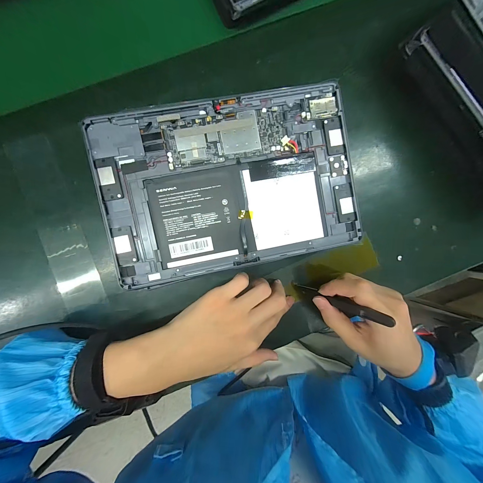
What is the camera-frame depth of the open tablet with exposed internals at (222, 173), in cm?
21.3
